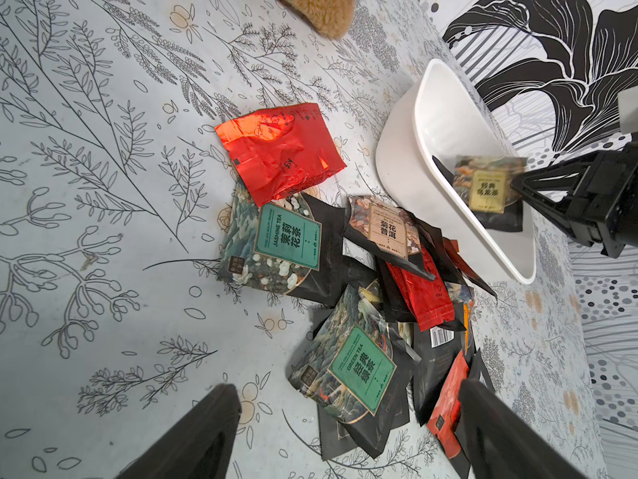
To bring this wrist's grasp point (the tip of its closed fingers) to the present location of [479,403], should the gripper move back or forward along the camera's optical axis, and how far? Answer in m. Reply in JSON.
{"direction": "back", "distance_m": 0.022}

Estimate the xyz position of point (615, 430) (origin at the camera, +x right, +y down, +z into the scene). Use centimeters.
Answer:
(63.9, 38.6, 51.7)

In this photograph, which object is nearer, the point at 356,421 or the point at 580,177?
the point at 356,421

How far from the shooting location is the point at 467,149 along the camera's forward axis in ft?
1.143

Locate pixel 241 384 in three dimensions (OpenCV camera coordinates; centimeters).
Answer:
(-4.4, 7.8, 15.9)

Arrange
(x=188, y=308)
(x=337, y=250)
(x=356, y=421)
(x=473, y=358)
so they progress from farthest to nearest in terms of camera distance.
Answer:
(x=473, y=358)
(x=337, y=250)
(x=356, y=421)
(x=188, y=308)

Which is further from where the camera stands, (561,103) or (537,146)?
(537,146)

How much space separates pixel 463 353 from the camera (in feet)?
0.858

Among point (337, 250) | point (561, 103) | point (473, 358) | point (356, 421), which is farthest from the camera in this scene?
point (561, 103)

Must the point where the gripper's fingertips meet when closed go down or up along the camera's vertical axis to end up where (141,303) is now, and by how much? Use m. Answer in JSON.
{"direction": "up", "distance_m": 0.021}

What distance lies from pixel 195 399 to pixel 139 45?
0.645ft

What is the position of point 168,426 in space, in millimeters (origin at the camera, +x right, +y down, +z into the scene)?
(-72, 85, 137)

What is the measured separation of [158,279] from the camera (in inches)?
5.92

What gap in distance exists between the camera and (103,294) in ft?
0.451

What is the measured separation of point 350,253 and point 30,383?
186mm

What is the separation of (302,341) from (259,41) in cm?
22.9

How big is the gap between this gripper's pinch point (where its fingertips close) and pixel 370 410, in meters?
0.114

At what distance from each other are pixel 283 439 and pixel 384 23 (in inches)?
18.07

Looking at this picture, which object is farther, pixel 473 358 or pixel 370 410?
pixel 473 358

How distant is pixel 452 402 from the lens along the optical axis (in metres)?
0.235

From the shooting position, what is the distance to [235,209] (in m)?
0.180

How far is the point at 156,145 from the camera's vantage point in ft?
0.548

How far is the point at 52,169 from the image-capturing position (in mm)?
139

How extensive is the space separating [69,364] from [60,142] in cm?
9.8

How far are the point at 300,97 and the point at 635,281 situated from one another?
2.918ft

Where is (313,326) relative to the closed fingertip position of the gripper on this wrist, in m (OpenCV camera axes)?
(-0.012, 0.007, 0.097)

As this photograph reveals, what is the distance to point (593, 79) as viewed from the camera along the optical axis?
1.534 feet
